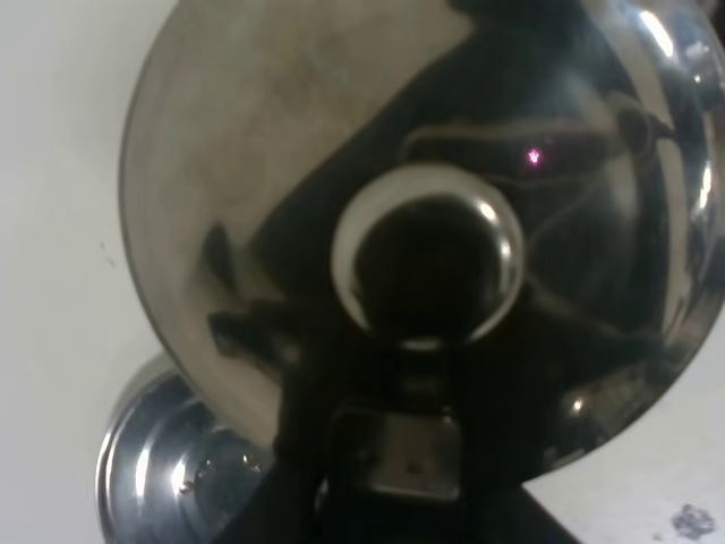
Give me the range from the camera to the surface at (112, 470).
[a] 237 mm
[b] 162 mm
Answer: [a]
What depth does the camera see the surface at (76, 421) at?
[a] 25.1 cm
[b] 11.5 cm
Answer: [a]
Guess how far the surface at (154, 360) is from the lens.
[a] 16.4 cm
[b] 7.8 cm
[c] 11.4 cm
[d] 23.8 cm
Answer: [d]
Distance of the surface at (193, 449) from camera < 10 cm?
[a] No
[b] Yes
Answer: [a]
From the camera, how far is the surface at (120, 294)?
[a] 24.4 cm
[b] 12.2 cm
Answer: [a]
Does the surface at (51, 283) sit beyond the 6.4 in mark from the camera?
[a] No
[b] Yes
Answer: [b]
